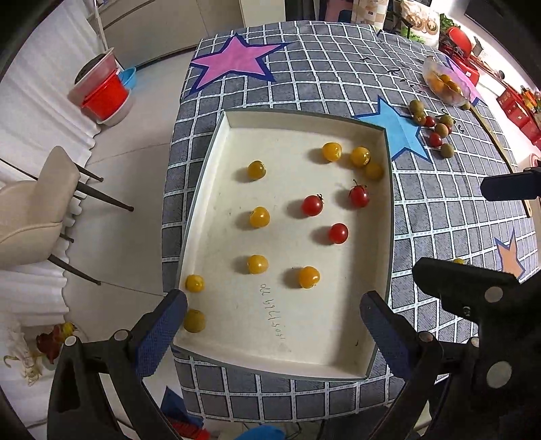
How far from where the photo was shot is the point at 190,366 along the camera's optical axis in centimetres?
20.3

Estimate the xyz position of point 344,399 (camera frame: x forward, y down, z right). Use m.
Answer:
(0.181, 0.205, 0.087)

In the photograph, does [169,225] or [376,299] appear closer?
[376,299]

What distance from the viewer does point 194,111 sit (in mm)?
280

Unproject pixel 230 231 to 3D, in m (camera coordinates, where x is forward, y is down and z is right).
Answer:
(0.233, 0.001, -0.047)

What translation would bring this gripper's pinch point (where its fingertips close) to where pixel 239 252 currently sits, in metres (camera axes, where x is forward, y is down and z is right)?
(0.096, -0.011, -0.036)

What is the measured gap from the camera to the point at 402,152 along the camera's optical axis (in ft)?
0.790

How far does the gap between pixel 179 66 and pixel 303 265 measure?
1751 millimetres

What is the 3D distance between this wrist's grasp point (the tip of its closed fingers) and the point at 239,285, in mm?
98

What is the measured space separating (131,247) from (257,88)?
912mm

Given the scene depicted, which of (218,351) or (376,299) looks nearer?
(376,299)

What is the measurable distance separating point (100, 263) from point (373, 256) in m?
1.221

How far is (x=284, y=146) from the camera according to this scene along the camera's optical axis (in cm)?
25.2

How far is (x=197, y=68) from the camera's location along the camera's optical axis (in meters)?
0.311

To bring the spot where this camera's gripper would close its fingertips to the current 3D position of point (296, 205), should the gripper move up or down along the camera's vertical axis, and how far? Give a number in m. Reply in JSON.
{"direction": "up", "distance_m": 0.063}

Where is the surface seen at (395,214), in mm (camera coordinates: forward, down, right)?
(225, -20, 152)

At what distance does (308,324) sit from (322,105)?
295mm

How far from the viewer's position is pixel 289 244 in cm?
22.4

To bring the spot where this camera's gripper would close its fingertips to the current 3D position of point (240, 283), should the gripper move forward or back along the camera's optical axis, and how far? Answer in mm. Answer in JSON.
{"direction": "forward", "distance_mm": 89}

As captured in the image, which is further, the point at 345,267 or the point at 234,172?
the point at 234,172

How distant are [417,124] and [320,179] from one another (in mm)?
216

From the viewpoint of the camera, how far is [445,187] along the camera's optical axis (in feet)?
0.739

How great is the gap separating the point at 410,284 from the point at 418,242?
53mm

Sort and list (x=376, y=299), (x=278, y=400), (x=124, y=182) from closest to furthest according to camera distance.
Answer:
1. (x=376, y=299)
2. (x=278, y=400)
3. (x=124, y=182)

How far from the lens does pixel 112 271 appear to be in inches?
32.25

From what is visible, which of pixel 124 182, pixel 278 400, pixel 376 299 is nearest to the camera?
pixel 376 299

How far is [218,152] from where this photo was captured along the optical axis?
25.2cm
